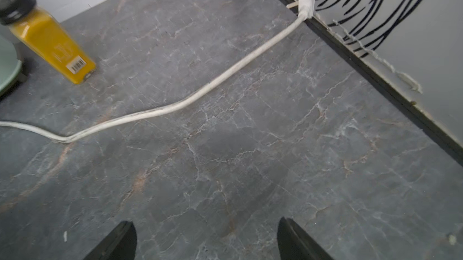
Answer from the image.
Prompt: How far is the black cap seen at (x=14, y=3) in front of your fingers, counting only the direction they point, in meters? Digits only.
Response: 0.159

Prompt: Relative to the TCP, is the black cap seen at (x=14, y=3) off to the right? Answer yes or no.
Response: No.

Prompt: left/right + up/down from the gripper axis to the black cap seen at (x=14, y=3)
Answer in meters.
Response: 0.201 left, then 0.107 up

